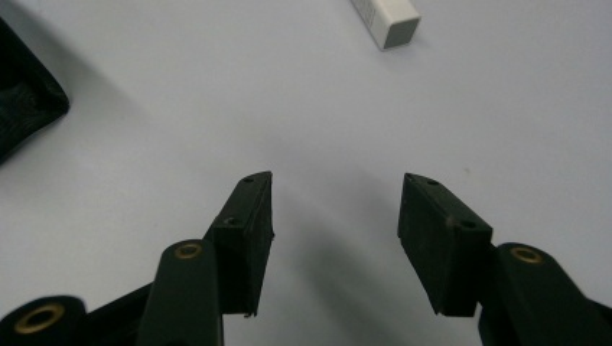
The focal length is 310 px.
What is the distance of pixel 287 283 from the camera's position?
125mm

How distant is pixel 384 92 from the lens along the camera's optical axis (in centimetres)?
16.4

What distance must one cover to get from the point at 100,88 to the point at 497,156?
20.3cm

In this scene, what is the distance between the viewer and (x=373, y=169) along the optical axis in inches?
5.37

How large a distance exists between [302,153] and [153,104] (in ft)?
0.271

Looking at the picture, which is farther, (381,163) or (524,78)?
(524,78)

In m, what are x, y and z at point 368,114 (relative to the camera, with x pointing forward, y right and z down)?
(0.158, 0.032, -0.029)

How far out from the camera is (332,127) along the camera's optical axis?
0.497ft

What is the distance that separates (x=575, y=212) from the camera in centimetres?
13.8

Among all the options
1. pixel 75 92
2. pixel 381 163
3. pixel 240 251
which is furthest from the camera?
pixel 75 92

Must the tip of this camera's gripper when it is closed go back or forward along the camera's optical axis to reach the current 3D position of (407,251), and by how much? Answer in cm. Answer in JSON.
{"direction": "back", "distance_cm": 1.9}

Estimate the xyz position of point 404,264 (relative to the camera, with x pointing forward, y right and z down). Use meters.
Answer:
(0.110, 0.035, 0.032)

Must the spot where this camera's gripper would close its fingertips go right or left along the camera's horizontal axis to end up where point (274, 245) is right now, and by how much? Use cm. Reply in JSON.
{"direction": "left", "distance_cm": 2.0}

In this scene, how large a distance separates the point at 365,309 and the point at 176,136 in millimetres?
115

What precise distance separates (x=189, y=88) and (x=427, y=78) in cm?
12.7

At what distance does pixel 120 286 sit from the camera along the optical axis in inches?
4.03

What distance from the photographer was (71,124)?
0.154 metres

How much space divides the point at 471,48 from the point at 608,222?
4.28 inches

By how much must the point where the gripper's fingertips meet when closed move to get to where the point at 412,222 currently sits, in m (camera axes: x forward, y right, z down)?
(-0.022, 0.022, 0.008)

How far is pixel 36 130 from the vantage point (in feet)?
0.497

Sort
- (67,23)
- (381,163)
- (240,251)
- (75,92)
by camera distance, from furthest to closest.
1. (67,23)
2. (75,92)
3. (381,163)
4. (240,251)

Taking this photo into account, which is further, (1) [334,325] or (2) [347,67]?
(2) [347,67]

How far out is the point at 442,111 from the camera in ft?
0.523

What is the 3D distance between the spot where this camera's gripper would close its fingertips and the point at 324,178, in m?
0.032

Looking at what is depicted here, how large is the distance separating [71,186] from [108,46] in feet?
0.281

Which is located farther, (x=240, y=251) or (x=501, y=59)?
(x=501, y=59)

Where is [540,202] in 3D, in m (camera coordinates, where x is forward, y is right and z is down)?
(0.140, 0.106, 0.013)
